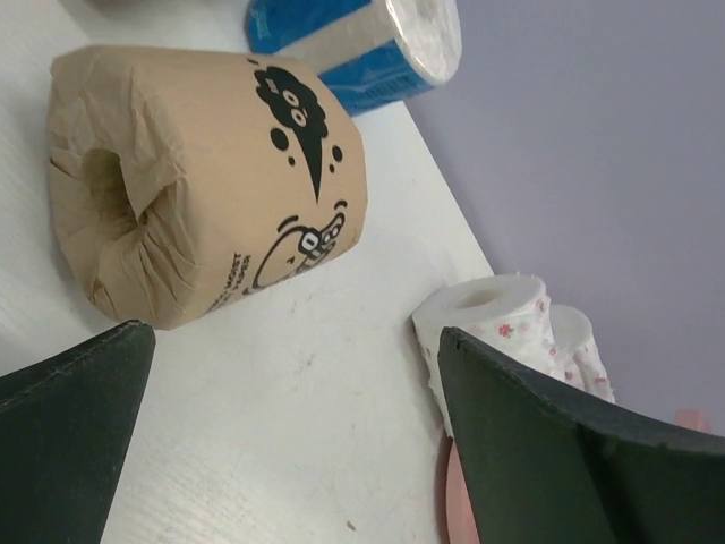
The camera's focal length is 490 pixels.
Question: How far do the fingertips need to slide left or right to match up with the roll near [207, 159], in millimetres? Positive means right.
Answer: -30

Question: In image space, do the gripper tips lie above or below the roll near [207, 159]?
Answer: below

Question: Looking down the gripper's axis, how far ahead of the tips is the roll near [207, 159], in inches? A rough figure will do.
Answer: 2

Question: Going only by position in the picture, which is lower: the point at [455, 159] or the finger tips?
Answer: the finger tips

